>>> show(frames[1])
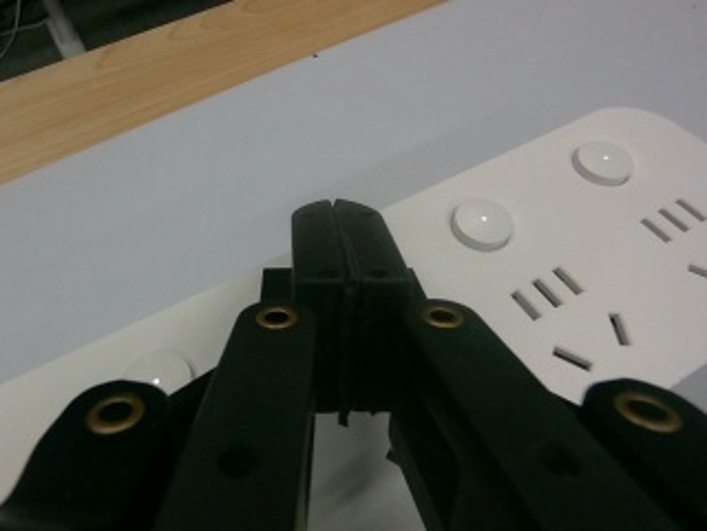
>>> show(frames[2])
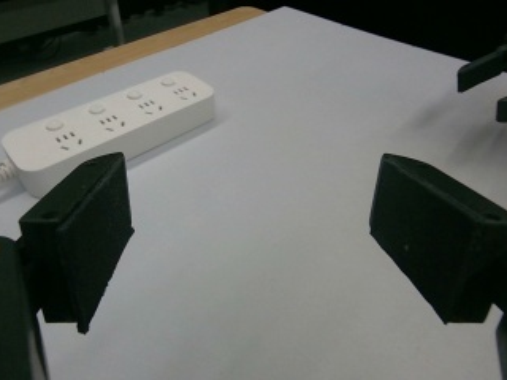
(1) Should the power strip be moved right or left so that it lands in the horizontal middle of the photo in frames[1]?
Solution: left
